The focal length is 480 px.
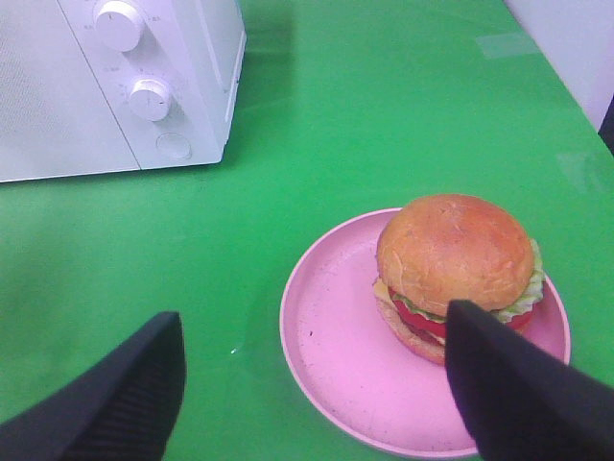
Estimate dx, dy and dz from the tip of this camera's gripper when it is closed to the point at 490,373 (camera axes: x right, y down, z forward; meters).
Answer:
(0.035, 0.000, -0.026)

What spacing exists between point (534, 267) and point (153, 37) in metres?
0.36

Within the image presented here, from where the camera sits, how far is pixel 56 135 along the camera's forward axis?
1.637ft

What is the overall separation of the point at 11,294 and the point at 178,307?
170 millimetres

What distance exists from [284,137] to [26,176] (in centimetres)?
29.2

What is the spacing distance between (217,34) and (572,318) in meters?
0.45

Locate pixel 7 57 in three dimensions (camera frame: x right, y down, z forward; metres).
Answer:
(-0.270, -0.139, 0.434)

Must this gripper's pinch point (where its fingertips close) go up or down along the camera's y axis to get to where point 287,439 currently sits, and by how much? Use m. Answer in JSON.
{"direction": "down", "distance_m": 0.132}

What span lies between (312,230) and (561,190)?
0.25 meters

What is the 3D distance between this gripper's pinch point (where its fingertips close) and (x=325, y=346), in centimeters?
27.7

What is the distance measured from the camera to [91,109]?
47.5 centimetres

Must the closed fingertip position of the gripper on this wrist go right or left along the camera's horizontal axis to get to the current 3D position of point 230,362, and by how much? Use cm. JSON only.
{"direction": "left", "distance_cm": 6.3}

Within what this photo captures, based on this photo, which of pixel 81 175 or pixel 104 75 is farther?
pixel 81 175

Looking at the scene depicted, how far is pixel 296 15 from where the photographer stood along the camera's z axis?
77.5 centimetres

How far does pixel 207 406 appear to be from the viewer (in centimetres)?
36.9

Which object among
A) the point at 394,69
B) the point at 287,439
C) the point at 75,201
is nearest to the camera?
the point at 287,439

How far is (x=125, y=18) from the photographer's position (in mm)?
392

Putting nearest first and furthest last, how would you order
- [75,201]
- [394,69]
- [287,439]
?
[287,439] → [75,201] → [394,69]

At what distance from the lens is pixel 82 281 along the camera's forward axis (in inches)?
18.25

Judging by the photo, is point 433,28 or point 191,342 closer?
point 191,342

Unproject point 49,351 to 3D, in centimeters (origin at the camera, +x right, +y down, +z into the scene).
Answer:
(-22.2, 12.0, 41.7)

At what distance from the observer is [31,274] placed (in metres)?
0.48

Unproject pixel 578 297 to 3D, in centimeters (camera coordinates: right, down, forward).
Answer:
(22.3, 7.0, 39.8)

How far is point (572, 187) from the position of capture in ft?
1.57

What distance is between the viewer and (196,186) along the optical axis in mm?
533

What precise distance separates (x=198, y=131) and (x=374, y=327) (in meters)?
0.27

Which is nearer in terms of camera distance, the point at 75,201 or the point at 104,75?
the point at 104,75
